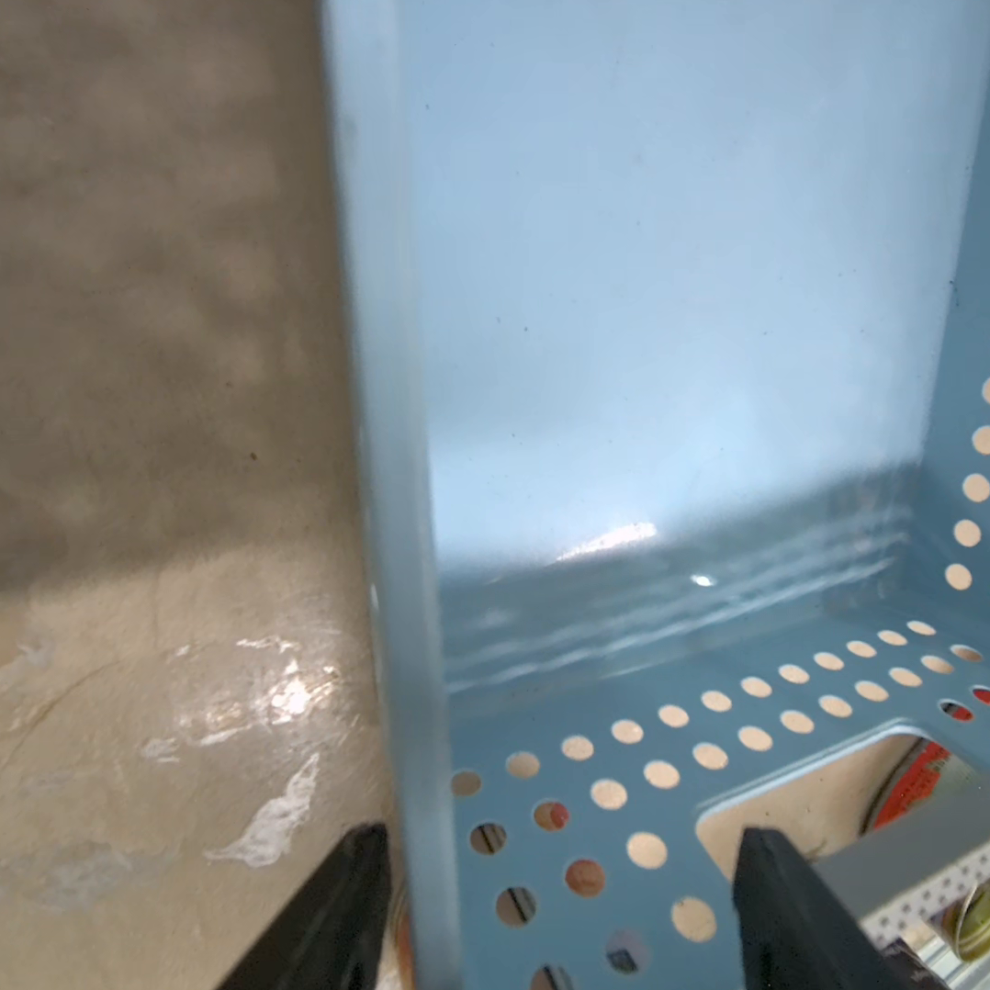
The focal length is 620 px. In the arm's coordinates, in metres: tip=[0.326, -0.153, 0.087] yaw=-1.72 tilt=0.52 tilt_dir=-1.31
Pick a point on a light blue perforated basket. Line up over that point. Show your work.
Light blue perforated basket: at (839, 283)
Going straight down, the gripper lands at: (446, 659)
Gap right in the picture ≈ 0.119 m
Gap up in the picture ≈ 0.087 m
Picture right, in the arm's axes = (cos(yaw), sin(yaw)) = (cos(-1.72), sin(-1.72)) = (-0.149, -0.989)
Picture up, in the arm's axes = (-sin(yaw), cos(yaw)) = (0.989, -0.149)
Move = gap right · picture right + gap up · picture up = 0.119 · (-0.149, -0.989) + 0.087 · (0.989, -0.149) = (0.068, -0.131) m
Goal = tip + move = (0.326, -0.153) + (0.068, -0.131) = (0.394, -0.284) m
Length of the move = √(0.068² + (-0.131)²) = 0.148 m
Lined up before moving (within 0.02 m)? 0.148 ≥ 0.02, so no
